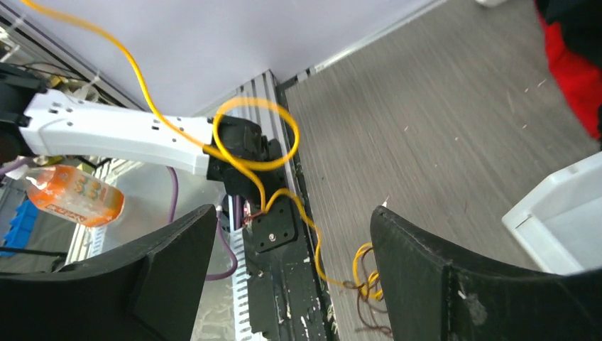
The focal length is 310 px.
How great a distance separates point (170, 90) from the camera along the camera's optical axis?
679 mm

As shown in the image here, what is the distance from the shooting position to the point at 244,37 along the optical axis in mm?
613

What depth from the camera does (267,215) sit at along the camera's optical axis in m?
0.47

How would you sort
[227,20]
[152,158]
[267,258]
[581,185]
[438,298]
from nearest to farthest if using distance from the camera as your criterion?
[438,298]
[581,185]
[152,158]
[267,258]
[227,20]

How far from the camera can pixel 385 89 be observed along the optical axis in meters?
0.49

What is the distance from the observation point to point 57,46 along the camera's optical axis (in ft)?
1.81

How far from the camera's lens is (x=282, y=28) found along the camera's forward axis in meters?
0.61

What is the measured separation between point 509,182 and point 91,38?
0.71 metres

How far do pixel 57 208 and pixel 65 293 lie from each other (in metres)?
0.68

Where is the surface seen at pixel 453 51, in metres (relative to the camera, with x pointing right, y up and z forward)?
(0.239, 0.188, 0.466)

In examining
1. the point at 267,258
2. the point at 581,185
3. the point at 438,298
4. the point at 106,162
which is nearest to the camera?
the point at 438,298

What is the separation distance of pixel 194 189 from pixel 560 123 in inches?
22.31

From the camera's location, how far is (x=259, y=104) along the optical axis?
2.069ft

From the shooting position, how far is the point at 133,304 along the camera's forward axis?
7.6 cm

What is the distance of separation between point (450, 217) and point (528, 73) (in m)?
0.22

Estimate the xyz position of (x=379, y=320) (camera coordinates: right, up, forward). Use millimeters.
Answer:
(90, -160, 335)

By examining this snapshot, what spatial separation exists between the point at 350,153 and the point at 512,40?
0.27m

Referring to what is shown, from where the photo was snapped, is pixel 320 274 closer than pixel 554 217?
No

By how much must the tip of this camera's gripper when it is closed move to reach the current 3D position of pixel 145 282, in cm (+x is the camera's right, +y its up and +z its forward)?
(-3.8, -1.1, -6.8)

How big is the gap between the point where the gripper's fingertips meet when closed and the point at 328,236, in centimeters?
27.8

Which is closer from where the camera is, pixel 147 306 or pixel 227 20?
pixel 147 306

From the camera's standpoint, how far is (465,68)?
441mm

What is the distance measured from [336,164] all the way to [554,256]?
0.903 ft

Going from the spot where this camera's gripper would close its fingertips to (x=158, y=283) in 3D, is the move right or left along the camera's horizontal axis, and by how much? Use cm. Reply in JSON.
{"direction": "left", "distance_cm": 3.7}

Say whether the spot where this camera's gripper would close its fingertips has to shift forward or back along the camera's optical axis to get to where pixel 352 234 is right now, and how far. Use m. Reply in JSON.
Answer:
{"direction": "forward", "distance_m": 0.250}

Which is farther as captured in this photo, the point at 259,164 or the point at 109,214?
the point at 109,214

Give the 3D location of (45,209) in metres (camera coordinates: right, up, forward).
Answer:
(-0.487, -0.069, 0.588)
